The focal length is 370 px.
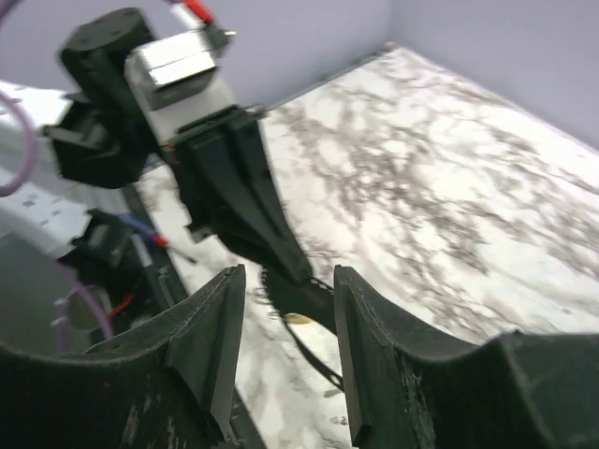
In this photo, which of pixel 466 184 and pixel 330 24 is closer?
pixel 466 184

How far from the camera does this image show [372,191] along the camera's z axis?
644mm

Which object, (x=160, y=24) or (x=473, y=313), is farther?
(x=160, y=24)

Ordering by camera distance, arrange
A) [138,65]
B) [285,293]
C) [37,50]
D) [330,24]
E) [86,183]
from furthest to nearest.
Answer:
[330,24], [37,50], [86,183], [285,293], [138,65]

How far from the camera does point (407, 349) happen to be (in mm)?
65

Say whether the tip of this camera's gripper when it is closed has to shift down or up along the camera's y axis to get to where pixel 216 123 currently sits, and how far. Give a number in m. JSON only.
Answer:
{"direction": "up", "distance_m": 0.089}

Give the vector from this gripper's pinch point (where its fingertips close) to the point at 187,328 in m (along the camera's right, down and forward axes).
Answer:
(-0.020, 0.004, -0.065)

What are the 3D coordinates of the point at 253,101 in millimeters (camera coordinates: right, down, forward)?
(-114, -291, 846)

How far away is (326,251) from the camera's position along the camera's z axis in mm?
586

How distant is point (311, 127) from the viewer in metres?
0.764

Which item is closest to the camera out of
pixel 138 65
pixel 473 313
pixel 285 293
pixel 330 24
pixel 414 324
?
pixel 414 324

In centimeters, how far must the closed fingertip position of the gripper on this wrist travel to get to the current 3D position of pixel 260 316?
40.6

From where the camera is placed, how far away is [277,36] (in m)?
0.776

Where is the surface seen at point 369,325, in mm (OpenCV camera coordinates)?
(15, 23, 84)

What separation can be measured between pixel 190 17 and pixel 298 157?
51.1cm

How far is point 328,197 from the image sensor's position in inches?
25.50

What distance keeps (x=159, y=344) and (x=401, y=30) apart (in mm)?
1005

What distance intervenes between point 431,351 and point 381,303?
0.036 m

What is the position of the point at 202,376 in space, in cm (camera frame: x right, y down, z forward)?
(-2.5, 3.8, 9.2)

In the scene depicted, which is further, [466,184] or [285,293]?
[466,184]

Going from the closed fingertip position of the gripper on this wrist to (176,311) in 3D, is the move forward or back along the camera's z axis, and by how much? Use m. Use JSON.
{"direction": "back", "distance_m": 0.053}

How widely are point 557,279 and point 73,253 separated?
65.7 centimetres

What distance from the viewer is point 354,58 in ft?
3.040

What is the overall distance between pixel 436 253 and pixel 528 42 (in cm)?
43.3

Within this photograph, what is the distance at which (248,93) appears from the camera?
0.825m

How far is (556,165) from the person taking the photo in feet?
2.059

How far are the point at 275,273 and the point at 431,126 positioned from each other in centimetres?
57.0
